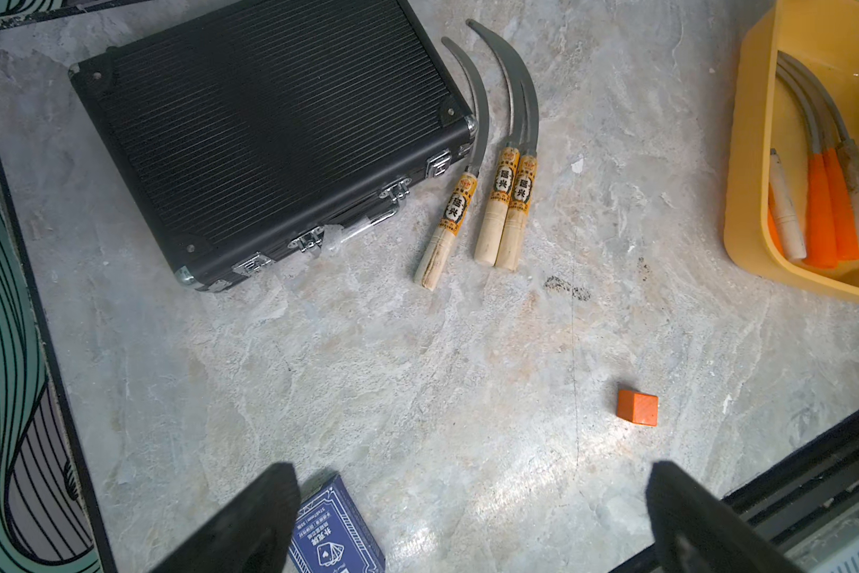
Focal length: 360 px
> How far away does the small orange cube sit from the point where this was shot?
In camera coordinates, the small orange cube has a depth of 37.7 cm.
> For a two-finger grasp, how wide is the black ribbed latched case?
Measured across, the black ribbed latched case comes to 29.0 cm.
> Tell me the distance from the viewpoint to the blue box.
The blue box sits 32.1 cm from the camera.
